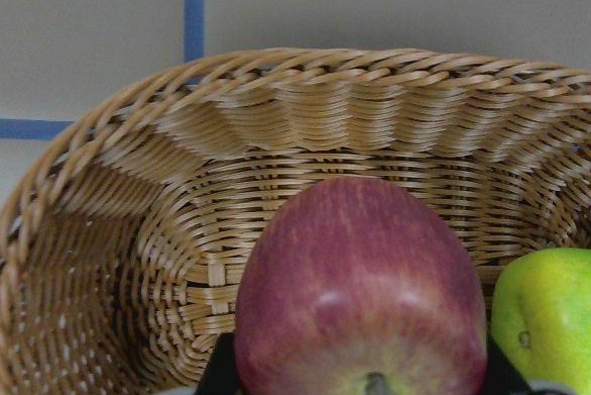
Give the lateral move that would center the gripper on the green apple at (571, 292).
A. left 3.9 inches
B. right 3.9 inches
B. right 3.9 inches
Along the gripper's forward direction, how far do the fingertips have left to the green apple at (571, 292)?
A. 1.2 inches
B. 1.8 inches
B. 1.8 inches
